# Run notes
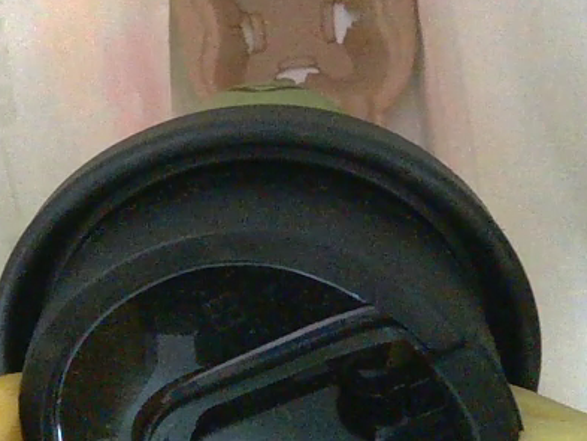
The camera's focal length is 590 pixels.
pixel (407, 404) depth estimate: 0.076 meters
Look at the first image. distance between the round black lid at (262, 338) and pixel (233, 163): 0.024 meters
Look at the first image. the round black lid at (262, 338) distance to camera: 0.075 meters
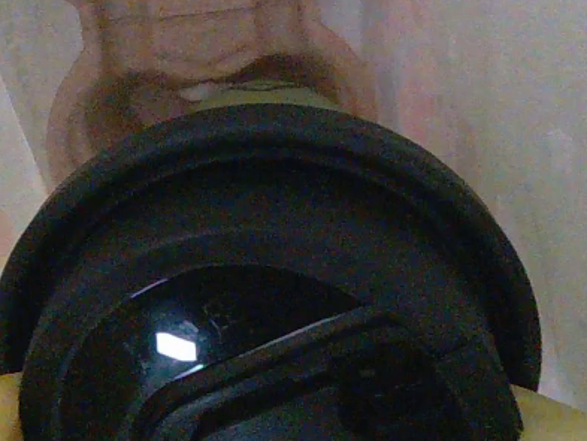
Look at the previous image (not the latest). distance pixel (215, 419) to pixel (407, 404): 0.025 meters
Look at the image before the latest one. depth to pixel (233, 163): 0.081 meters
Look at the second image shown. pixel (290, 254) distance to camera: 0.070 meters
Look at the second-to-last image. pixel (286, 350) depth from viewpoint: 0.074 meters
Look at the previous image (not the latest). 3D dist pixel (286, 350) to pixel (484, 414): 0.026 meters
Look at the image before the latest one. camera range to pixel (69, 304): 0.072 meters
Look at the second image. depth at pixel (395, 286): 0.071 meters
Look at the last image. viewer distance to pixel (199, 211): 0.073 meters
